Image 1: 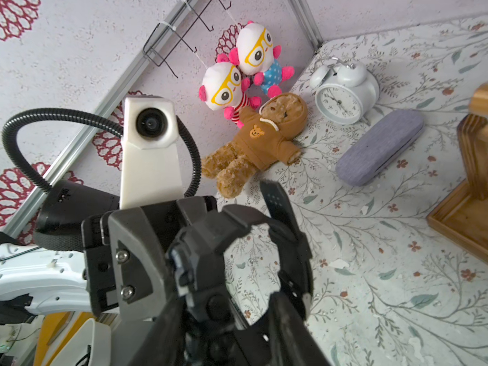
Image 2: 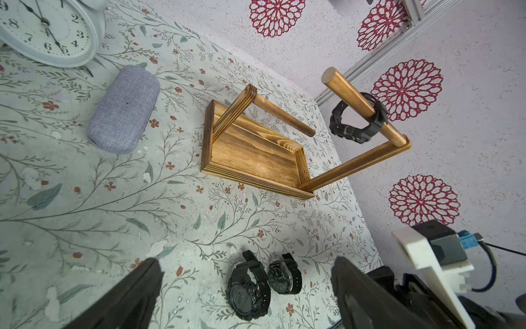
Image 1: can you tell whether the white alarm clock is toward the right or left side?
right
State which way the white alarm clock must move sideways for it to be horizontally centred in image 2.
right
